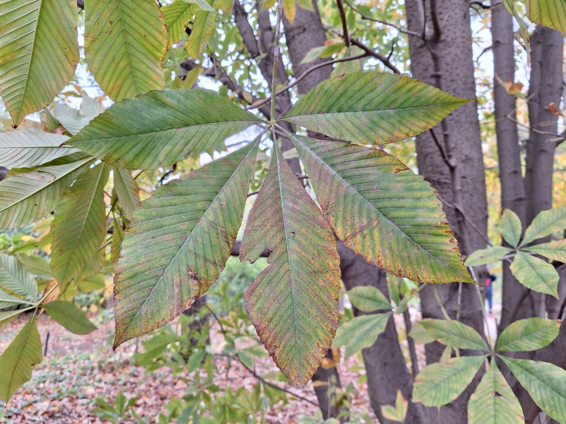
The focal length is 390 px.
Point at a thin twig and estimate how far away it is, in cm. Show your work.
Position in the image: (302, 78)
Opposite edges: (246, 108), (364, 53)
Size in the image = sqrt((364 - 246)**2 + (108 - 53)**2) = 130 px
Real size ~ 14.4 cm
Depth = focal length * real size / size in the image = 390 * 14.4 / 130 = 43.2 cm
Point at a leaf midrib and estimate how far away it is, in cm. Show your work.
Position in the image: (182, 245)
Opposite edges: (123, 332), (252, 142)
Size in the image = sqrt((252 - 123)**2 + (332 - 142)**2) = 230 px
Real size ~ 14.9 cm
Depth = focal length * real size / size in the image = 390 * 14.9 / 230 = 25.3 cm
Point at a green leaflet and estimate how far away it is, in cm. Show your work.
Position in the image: (291, 275)
Opposite edges: (277, 149), (303, 385)
Size in the image = sqrt((303 - 277)**2 + (385 - 149)**2) = 237 px
Real size ~ 16.1 cm
Depth = focal length * real size / size in the image = 390 * 16.1 / 237 = 26.5 cm
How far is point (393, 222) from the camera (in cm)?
26.6
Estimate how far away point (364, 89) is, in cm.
29.0
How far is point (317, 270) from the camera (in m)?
0.27
